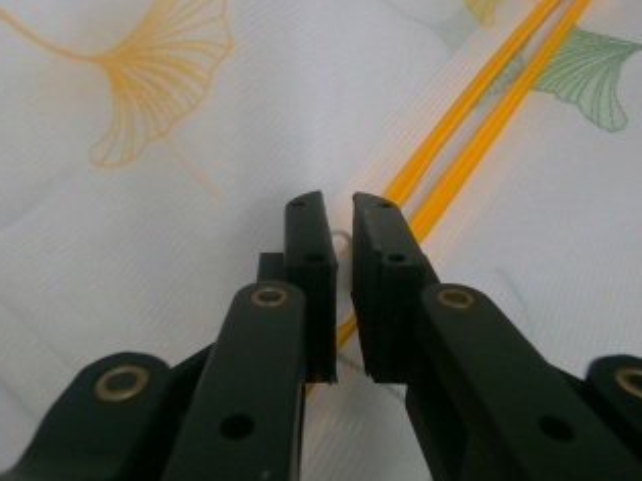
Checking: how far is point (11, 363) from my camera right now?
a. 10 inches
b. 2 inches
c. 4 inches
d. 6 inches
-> c
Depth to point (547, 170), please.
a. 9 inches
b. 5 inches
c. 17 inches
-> b
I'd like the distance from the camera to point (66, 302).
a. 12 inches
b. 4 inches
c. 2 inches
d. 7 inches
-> b
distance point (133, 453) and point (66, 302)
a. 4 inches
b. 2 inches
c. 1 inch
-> b
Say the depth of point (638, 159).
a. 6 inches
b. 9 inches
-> a
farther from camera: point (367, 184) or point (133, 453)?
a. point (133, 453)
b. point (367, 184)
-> b
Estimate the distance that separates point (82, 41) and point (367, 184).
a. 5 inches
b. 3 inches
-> b
